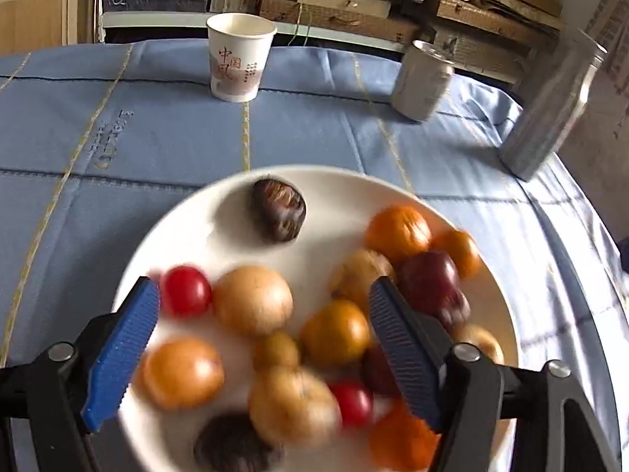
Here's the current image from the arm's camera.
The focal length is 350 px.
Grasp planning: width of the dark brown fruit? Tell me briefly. The dark brown fruit: about 3.8 cm.
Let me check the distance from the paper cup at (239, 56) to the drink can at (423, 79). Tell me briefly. Best guess: 21.3 cm.
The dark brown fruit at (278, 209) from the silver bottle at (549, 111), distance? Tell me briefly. Close to 35.9 cm.
